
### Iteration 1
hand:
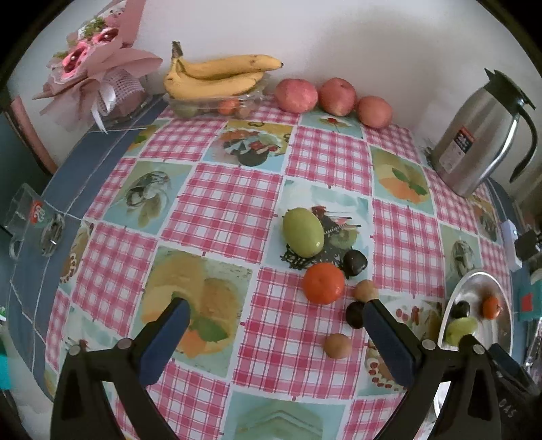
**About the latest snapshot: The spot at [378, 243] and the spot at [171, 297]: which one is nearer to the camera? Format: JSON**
{"answer": "spot at [171, 297]"}


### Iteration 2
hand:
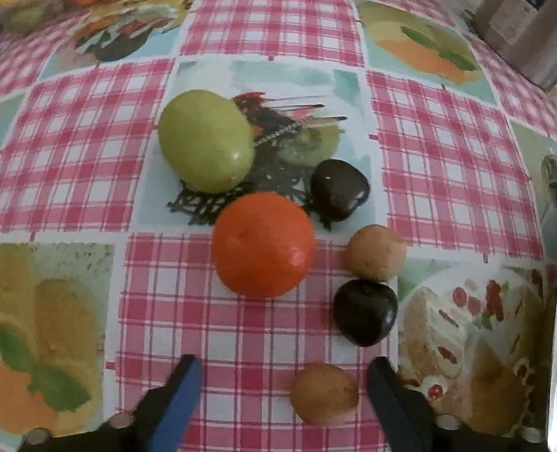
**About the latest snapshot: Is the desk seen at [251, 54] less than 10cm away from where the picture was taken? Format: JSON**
{"answer": false}

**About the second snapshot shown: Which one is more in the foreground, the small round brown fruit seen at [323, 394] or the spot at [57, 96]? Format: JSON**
{"answer": "small round brown fruit seen at [323, 394]"}


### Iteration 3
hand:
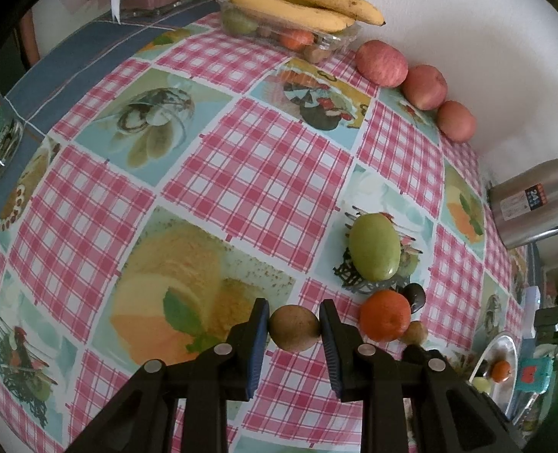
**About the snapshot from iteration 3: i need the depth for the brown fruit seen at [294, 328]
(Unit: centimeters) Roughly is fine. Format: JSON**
{"answer_cm": 10}

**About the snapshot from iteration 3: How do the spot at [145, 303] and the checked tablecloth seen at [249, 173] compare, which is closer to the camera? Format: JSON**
{"answer": "spot at [145, 303]"}

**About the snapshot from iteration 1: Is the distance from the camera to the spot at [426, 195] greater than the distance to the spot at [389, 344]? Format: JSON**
{"answer": true}

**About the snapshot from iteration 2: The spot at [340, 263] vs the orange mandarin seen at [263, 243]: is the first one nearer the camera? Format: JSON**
{"answer": false}

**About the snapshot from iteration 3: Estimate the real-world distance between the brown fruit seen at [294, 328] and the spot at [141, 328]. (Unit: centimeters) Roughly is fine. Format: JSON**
{"answer_cm": 10}

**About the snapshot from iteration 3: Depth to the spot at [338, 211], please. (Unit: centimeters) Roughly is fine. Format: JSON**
{"answer_cm": 19}

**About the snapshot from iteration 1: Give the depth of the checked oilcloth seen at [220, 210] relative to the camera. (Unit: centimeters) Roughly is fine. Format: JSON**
{"answer_cm": 23}

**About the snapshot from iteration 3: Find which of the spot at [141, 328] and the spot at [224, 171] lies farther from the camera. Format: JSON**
{"answer": "spot at [224, 171]"}

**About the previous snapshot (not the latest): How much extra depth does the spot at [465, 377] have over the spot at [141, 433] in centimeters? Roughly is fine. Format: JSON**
{"answer_cm": 6}

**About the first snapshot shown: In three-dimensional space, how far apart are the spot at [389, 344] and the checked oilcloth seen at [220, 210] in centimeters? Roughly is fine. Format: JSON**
{"answer_cm": 21}

